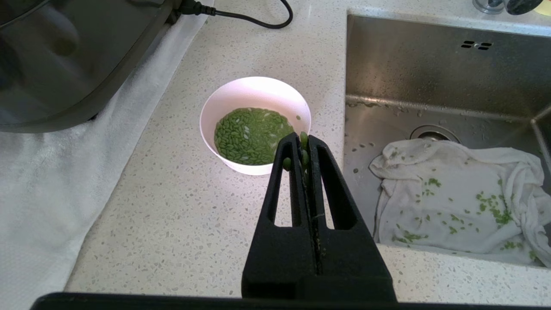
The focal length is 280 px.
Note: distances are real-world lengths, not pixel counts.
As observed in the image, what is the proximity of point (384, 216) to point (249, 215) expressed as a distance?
1.004ft

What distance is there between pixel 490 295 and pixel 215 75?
395mm

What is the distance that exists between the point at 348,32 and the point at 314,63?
158mm

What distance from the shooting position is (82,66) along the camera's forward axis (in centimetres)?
24.6

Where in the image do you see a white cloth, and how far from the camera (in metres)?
(456, 203), 0.510 metres

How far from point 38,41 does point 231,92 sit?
17.2 centimetres

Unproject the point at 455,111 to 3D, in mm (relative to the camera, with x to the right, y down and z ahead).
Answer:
(398, -98, 615)

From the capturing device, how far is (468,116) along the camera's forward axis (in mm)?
612

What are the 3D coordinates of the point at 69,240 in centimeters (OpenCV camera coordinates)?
(-20.4, 8.4, 27.4)

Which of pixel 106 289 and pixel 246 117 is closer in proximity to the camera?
pixel 106 289

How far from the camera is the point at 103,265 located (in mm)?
266

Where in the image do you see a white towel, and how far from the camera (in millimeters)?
(43,180), 296 millimeters

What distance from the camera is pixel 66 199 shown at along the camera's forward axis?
291mm

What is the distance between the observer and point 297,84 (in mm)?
383

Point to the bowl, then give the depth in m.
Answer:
(258,92), 0.338 m

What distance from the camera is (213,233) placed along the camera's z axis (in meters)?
0.28

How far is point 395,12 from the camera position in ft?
1.56

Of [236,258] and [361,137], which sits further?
[361,137]

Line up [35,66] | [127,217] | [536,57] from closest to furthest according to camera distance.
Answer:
[35,66]
[127,217]
[536,57]

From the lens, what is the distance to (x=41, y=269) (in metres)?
0.27
